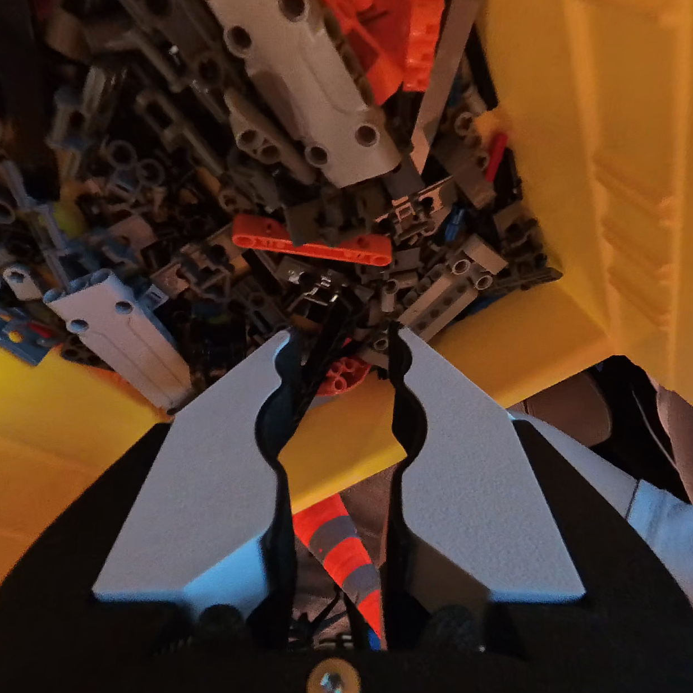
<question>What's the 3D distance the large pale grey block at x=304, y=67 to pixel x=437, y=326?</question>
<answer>121 mm.</answer>
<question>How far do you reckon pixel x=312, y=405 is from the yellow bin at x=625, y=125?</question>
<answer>179 mm.</answer>
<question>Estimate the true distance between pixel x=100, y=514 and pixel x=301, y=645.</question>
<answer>3171 mm.</answer>
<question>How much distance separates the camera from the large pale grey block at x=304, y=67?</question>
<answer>110 mm.</answer>
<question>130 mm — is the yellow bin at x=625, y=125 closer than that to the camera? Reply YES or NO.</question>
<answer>YES.</answer>
